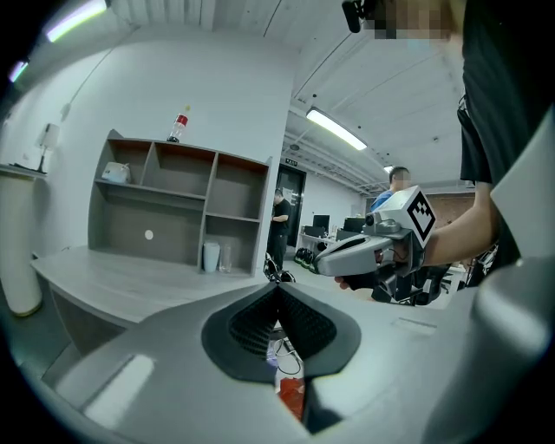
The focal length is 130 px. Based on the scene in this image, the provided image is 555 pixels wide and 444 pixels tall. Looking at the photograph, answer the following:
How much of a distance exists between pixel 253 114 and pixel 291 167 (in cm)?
325.9

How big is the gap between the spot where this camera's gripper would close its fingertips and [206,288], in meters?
0.458

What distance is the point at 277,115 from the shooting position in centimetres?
75.0

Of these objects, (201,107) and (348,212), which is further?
(348,212)

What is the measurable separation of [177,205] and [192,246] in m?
0.226

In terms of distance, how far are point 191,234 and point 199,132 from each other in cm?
55.8

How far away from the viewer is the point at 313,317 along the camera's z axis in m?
0.061

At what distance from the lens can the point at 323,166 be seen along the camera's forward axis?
376.4 cm

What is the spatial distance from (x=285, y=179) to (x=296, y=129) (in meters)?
1.535

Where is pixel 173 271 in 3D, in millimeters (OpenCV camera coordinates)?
(-450, 223, 452)

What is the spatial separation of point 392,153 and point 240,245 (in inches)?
145.63

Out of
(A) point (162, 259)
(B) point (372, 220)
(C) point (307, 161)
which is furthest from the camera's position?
(C) point (307, 161)

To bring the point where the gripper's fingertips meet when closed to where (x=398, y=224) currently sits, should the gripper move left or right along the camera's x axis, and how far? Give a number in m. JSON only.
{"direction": "right", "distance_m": 0.159}

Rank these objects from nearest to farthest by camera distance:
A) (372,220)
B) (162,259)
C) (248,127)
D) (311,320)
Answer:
(311,320)
(372,220)
(162,259)
(248,127)

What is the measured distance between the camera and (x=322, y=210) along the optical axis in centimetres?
404.0

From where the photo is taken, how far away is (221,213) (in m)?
0.651

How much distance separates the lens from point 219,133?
61.8 centimetres

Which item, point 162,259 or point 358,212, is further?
point 358,212

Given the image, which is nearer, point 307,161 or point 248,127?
point 248,127

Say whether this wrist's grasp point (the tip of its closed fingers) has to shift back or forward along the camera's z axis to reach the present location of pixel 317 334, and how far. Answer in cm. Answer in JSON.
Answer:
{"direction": "back", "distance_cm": 5.3}

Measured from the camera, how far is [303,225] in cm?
381.7

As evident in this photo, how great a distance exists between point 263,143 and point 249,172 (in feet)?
0.686

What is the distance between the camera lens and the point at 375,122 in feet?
5.358

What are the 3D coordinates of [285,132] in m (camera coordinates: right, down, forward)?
(0.165, -1.785, 2.350)

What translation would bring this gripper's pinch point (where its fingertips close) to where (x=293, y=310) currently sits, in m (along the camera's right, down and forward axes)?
(0.003, 0.009, -0.031)

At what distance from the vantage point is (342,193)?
4.345 metres

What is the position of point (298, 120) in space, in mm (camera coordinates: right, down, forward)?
(396, -1862, 2085)
